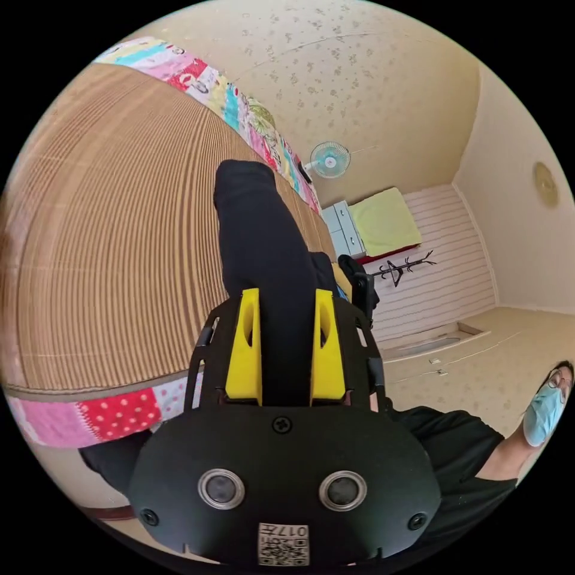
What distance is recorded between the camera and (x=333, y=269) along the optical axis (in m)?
0.941

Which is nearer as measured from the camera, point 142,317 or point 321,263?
point 142,317

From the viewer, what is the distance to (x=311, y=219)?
1.174 m

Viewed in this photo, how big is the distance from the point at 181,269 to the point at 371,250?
263.7 cm

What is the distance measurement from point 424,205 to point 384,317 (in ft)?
7.050

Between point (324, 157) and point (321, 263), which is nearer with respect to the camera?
point (321, 263)

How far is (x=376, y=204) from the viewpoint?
227.7 cm

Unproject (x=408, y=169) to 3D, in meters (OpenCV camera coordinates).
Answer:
(1.770, -1.851, 1.715)

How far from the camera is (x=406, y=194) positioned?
7.523 ft

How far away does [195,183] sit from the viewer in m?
0.319

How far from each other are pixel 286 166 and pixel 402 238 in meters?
2.043

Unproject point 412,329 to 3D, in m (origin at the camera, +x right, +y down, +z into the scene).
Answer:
(2.073, 0.597, 2.384)

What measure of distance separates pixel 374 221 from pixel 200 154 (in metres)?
2.634

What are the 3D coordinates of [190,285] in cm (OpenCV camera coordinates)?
(-17.5, -1.6, 27.0)

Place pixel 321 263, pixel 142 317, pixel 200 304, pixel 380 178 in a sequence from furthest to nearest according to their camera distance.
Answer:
pixel 380 178
pixel 321 263
pixel 200 304
pixel 142 317

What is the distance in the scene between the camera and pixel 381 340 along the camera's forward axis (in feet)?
8.584

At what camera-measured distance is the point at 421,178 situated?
1864 mm

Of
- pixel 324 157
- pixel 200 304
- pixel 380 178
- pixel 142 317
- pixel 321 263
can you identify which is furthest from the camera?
pixel 380 178

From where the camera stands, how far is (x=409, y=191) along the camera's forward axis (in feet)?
7.323

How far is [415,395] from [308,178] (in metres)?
2.185

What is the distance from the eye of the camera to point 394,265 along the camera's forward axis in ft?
7.980

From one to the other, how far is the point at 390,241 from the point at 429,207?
118.0cm

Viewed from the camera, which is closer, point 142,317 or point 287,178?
point 142,317
